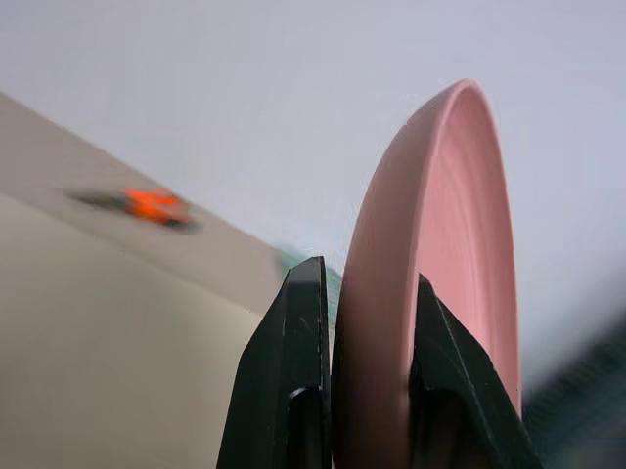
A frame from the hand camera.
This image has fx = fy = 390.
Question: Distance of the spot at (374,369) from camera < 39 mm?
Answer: no

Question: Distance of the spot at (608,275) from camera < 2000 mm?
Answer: yes

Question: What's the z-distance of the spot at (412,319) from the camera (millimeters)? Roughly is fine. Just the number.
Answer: 65

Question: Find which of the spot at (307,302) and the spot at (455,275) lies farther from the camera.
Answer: spot at (455,275)

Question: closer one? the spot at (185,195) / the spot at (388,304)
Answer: spot at (388,304)

